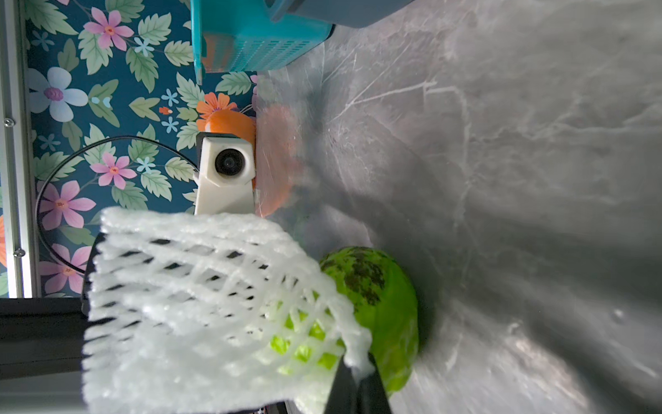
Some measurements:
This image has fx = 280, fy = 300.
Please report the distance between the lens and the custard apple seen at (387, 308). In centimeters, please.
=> 12.4 centimeters
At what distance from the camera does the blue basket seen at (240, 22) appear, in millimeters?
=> 200 millimeters
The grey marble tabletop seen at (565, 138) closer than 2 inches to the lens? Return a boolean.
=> false
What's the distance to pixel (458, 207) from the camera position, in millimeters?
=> 121 millimeters
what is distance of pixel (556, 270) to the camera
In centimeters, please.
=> 8.6 centimeters
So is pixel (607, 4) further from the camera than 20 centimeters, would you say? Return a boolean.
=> false
